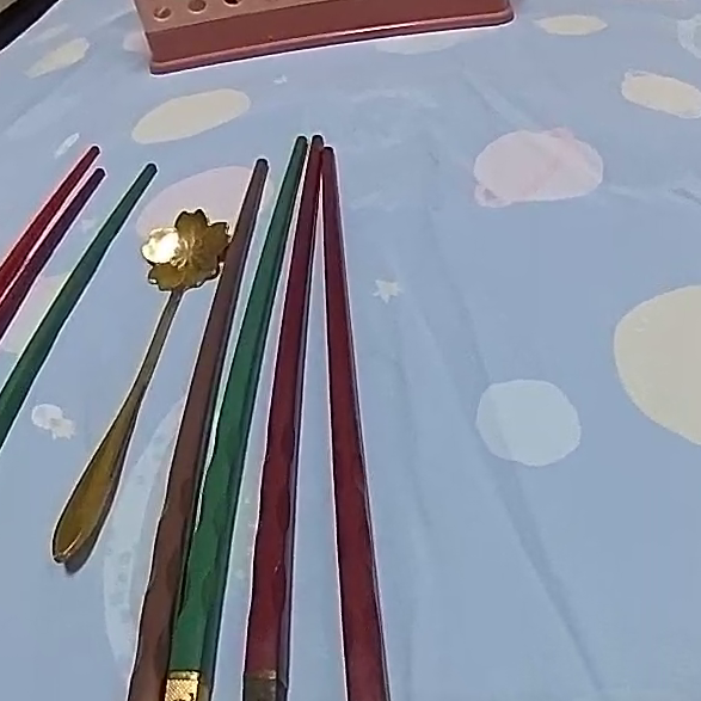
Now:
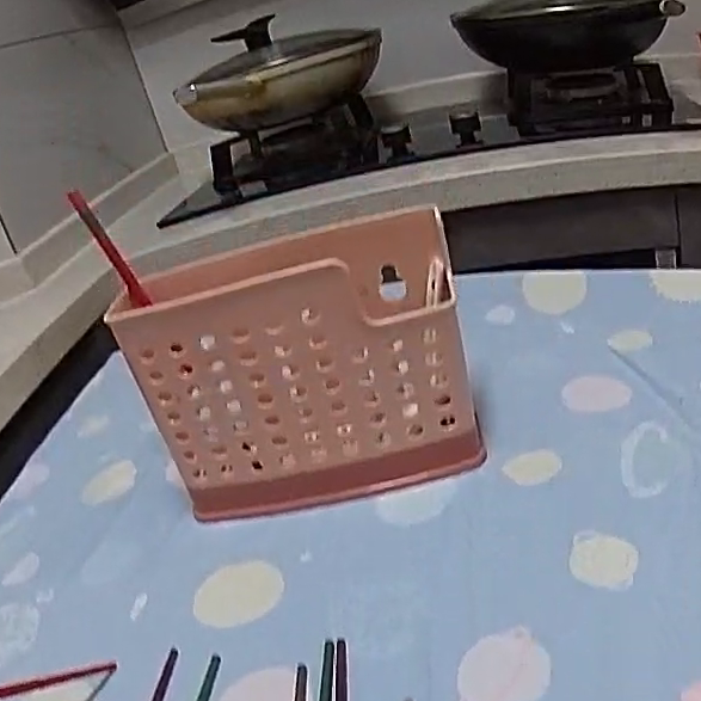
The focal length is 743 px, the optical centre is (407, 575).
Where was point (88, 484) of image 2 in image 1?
[33, 62]
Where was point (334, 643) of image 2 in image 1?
[309, 138]
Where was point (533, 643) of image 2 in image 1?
[577, 142]
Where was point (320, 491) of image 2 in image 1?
[307, 30]
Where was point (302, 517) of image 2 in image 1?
[281, 55]
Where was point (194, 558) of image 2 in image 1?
[142, 97]
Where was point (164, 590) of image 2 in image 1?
[100, 125]
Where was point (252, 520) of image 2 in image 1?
[221, 63]
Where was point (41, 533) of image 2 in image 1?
out of view
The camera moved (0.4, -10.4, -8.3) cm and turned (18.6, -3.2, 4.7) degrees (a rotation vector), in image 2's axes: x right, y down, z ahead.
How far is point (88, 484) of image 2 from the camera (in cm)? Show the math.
Match in image 1: (33, 62)
Lens distortion: too large to triangulate
Depth by eye ≈ 51.5 cm
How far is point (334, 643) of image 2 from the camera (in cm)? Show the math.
Match in image 1: (309, 138)
Lens distortion: too large to triangulate
Depth by eye ≈ 35.6 cm
